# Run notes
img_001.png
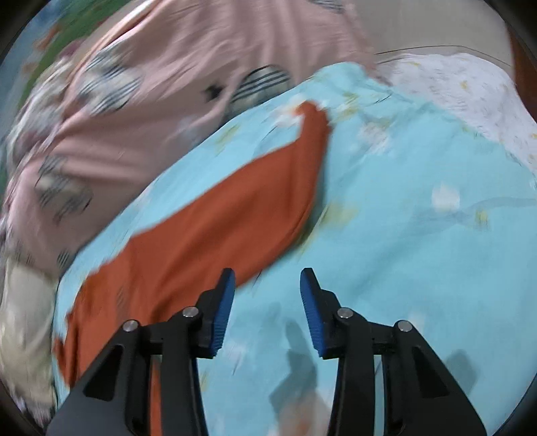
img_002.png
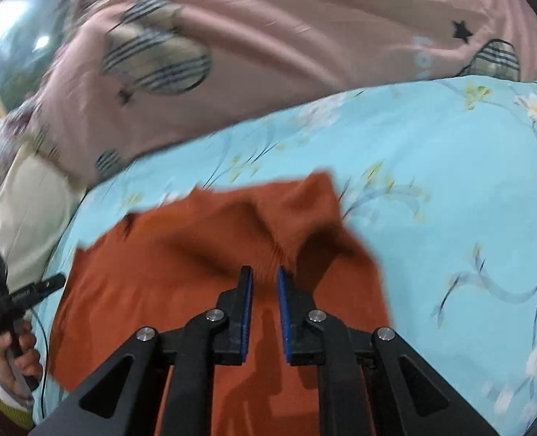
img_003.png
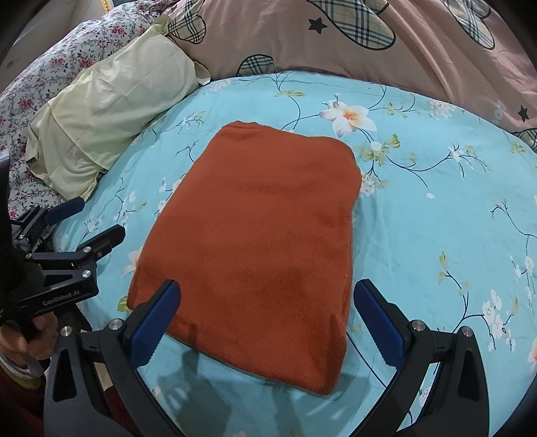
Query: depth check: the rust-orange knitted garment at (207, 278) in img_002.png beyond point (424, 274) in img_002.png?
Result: yes
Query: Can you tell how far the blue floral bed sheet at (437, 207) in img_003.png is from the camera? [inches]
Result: 7.8 in
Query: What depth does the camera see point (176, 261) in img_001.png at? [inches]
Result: 10.0 in
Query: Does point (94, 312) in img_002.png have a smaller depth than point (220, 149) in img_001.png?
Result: yes
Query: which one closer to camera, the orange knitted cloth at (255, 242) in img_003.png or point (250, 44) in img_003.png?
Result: the orange knitted cloth at (255, 242) in img_003.png
